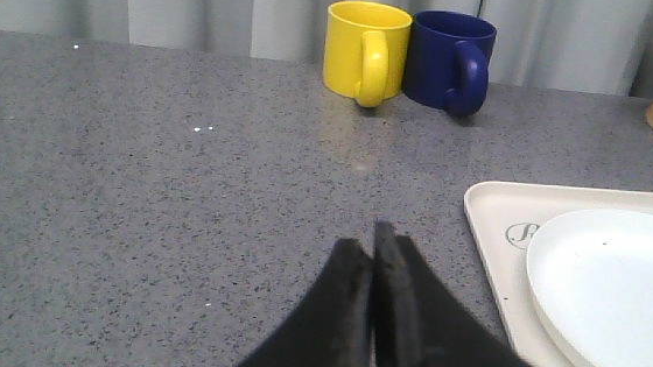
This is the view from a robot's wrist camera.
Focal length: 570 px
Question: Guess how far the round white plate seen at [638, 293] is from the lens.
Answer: 38.1 cm

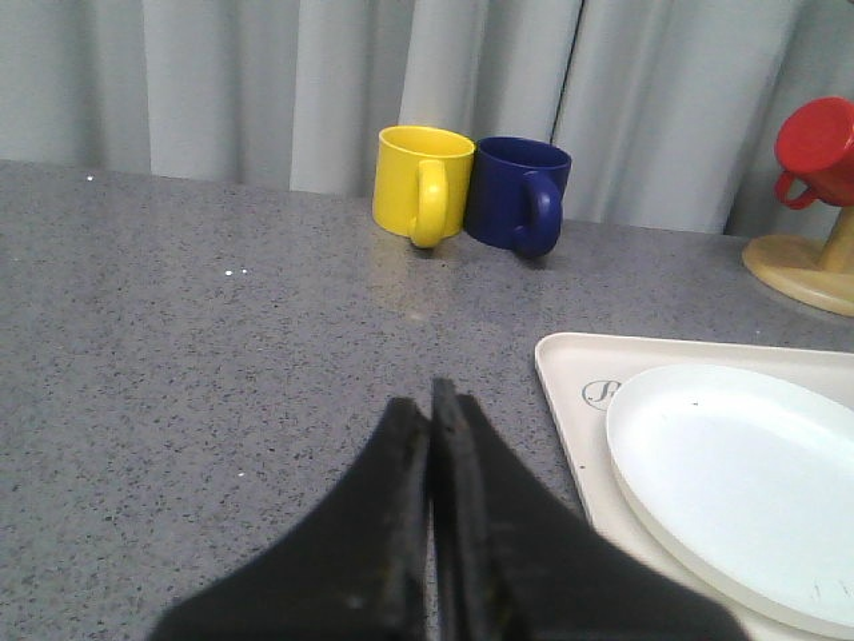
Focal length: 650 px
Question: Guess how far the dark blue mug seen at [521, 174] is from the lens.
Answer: 56.3 cm

